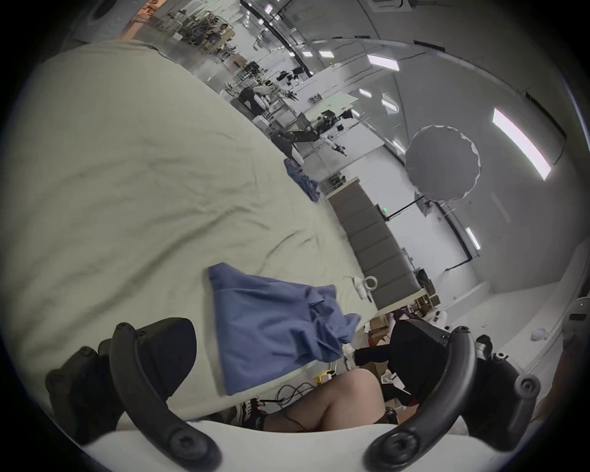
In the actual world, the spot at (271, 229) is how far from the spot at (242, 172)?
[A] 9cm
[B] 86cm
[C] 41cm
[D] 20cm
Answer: D
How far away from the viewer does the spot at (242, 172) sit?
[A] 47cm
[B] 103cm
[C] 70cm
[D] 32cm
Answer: A
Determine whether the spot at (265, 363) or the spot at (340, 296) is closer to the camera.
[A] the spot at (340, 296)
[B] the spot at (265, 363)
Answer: B
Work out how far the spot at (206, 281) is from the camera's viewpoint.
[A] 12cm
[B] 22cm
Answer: B
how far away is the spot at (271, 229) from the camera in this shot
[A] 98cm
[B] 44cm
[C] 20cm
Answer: B
